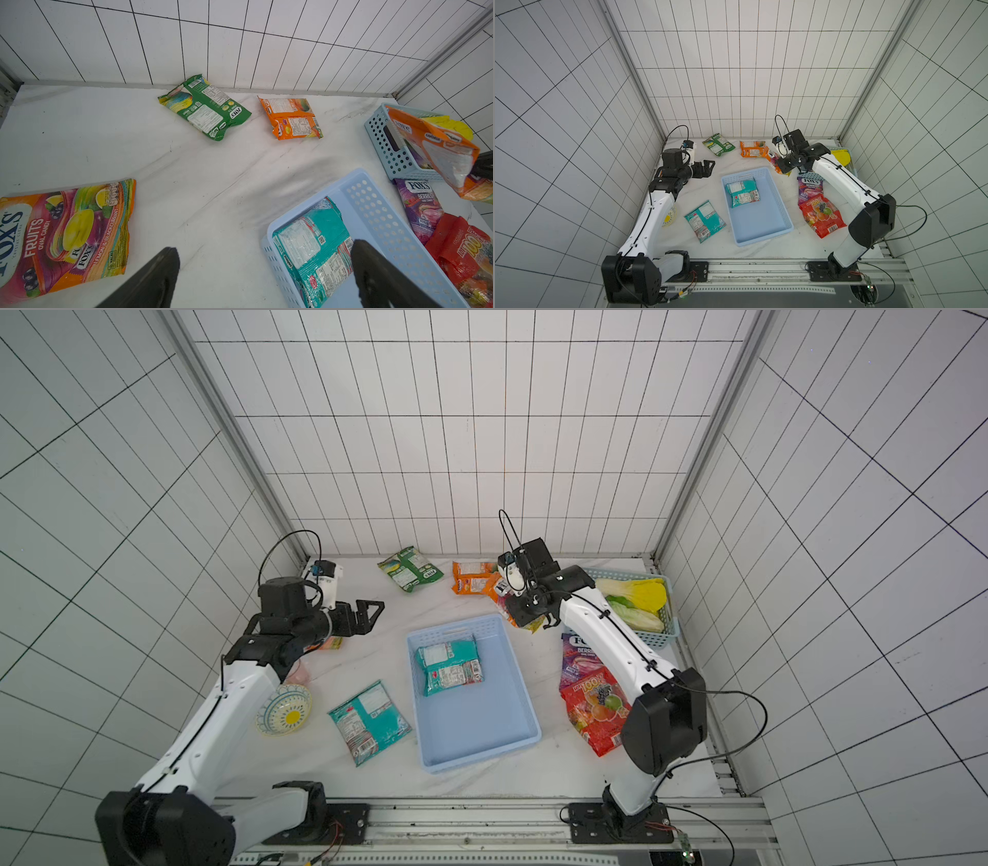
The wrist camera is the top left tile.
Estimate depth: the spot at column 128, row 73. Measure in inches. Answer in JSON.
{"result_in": 15.7}

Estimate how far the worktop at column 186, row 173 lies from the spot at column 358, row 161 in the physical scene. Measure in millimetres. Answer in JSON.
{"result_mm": 455}

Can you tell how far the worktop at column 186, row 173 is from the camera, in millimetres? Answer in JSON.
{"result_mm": 341}

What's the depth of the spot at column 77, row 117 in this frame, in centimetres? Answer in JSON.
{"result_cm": 33.7}

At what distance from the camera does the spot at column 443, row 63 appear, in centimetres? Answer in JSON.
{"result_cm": 57.4}

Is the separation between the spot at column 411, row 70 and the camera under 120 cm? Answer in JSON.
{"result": true}

